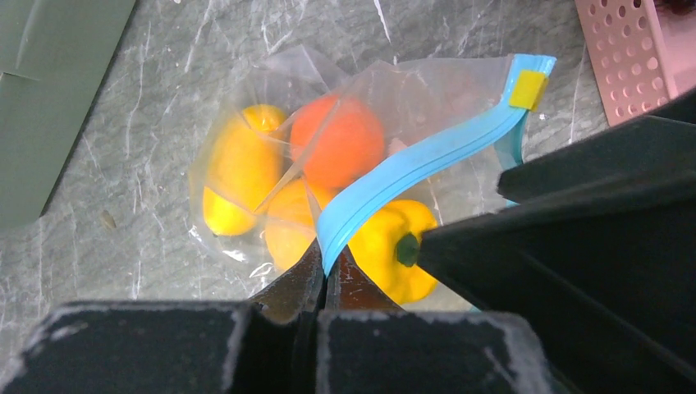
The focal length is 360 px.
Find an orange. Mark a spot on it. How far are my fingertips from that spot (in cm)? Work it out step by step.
Where the fingertips would meet: at (332, 241), depth ≈ 14.9 cm
Orange: at (346, 153), depth ≈ 28.2 cm
Forward = object depth - fingertip depth = 28.2 - 14.9 = 13.3 cm
Right of the fingertips ≈ 0.6 cm
Down from the fingertips ≈ -5.3 cm
Straight-line distance = √(forward² + right² + down²) = √(13.3² + 0.6² + (-5.3)²) = 14.3 cm
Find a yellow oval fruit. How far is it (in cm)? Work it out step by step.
Position in the image: (244, 166)
Edges: (231, 235), (258, 105)
Size in pixels = √((258 - 231)² + (235 - 105)²) = 133 px
Actual size ≈ 12.0 cm
Distance from the camera = focal length × actual size / size in pixels = 360 × 12.0 / 133 = 32.5 cm
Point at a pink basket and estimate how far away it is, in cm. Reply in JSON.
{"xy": [638, 37], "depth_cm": 25.1}
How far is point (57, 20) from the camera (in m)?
0.25
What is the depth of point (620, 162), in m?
0.14
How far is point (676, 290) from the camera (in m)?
0.07
